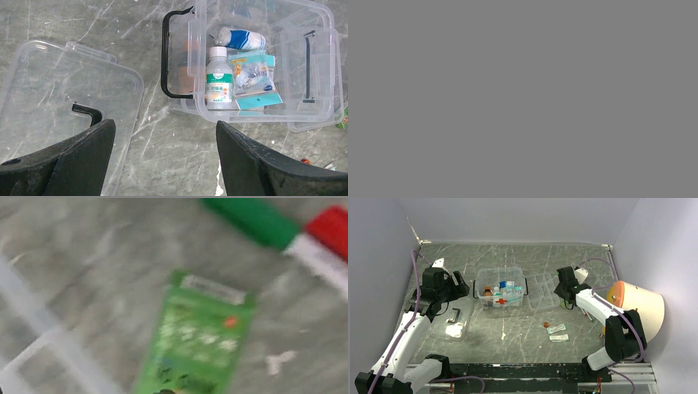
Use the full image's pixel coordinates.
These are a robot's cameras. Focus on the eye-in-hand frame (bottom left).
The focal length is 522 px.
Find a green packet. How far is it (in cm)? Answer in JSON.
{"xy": [196, 348], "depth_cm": 19.7}
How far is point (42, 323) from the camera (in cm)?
22.7
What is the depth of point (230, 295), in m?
0.197
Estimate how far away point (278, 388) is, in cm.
21.0
